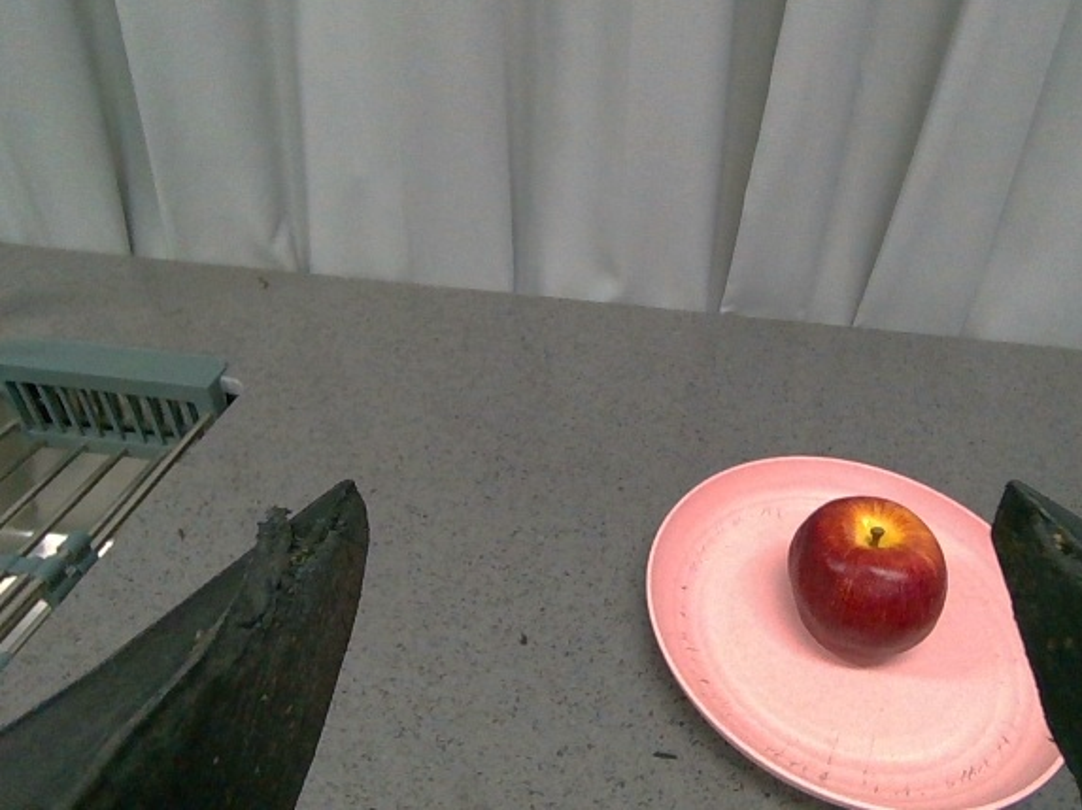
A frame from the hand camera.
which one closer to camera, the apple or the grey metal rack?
apple
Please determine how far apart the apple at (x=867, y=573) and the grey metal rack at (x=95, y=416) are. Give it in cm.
60.6
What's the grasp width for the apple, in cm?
7.8
